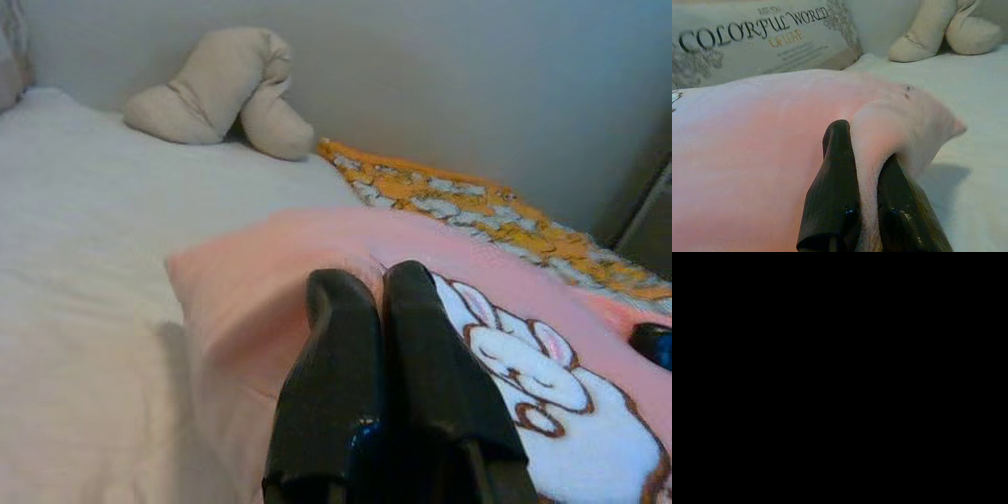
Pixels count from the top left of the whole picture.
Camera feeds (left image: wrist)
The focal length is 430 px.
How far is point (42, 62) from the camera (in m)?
1.044
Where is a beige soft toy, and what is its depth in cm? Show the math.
Location: (219, 88)
Edges: (216, 144), (234, 29)
Size in pixels = √((234 - 216)² + (144 - 29)²) = 116 px
Real size ≈ 28.4 cm
Depth = focal length · real size / size in pixels = 430 · 28.4 / 116 = 105.3 cm
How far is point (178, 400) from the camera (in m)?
0.367
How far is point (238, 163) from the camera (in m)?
0.996
